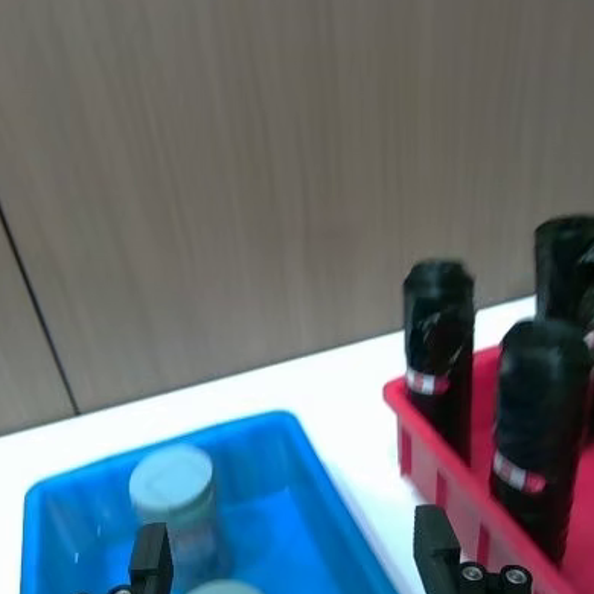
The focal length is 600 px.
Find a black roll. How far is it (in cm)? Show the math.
Pixel: (439, 285)
Edges: (407, 362), (471, 362)
Span in pixels = 471 - 407 = 64 px
Real span: about 3.8 cm
Distance from the camera = focal length * real span / span in pixels = 600 * 3.8 / 64 = 35.6 cm
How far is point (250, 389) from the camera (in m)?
0.55
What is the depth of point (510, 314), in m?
0.60
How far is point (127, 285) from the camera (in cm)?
49.5
